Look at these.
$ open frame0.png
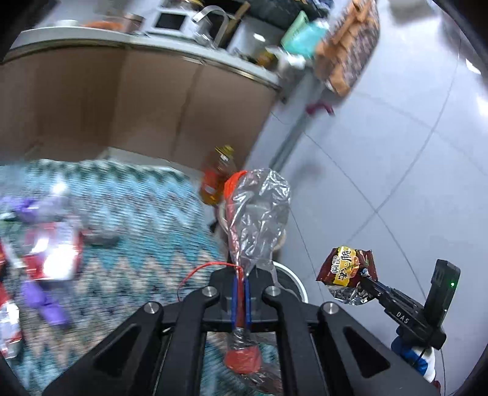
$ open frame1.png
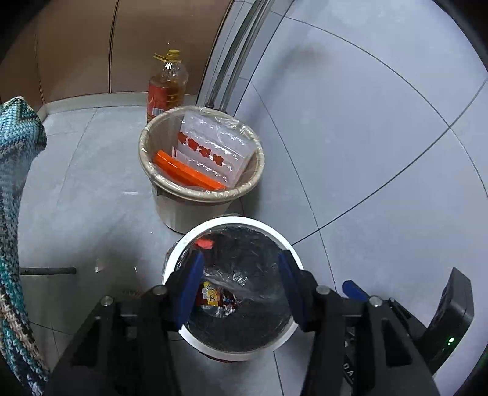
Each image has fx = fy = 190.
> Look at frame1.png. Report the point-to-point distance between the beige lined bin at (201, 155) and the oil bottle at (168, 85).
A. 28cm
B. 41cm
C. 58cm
B
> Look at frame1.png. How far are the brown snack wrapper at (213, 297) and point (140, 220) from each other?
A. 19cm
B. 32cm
B
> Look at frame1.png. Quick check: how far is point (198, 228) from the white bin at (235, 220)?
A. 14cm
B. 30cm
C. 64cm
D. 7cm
D
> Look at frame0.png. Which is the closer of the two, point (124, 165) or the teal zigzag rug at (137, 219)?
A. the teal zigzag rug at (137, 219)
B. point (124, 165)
A
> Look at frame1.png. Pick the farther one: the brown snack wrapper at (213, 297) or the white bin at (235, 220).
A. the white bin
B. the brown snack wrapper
B
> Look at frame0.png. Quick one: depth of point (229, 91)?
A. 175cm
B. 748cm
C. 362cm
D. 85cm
D
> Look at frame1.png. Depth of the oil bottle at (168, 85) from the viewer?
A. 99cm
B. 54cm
B
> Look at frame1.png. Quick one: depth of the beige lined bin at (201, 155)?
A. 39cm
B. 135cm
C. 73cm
A
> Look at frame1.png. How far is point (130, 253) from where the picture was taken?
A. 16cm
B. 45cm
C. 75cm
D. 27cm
B
